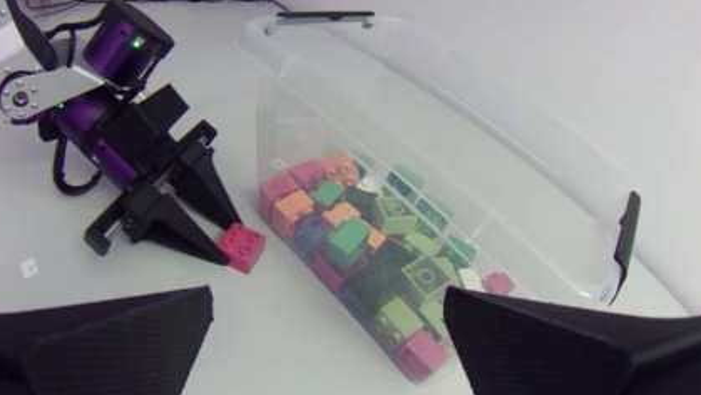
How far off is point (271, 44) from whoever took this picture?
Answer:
About 22.2 cm.
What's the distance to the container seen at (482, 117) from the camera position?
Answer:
About 32.0 cm.
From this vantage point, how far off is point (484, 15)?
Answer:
About 56.2 cm.
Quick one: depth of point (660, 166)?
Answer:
About 44.0 cm.
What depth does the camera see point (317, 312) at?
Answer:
About 29.7 cm.
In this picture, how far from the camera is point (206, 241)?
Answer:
About 28.8 cm.
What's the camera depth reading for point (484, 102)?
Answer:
About 31.6 cm.
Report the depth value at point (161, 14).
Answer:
About 68.3 cm.
